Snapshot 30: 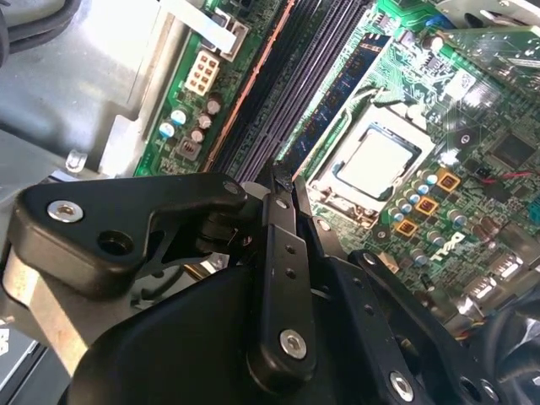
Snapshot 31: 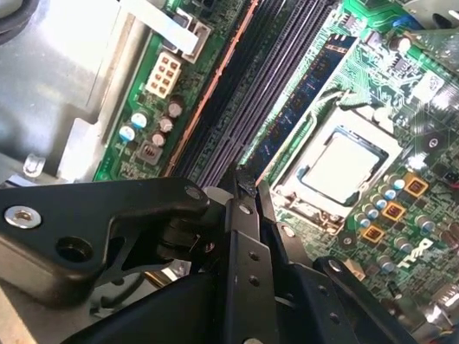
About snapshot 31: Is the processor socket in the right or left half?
right
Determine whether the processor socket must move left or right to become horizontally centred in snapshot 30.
left
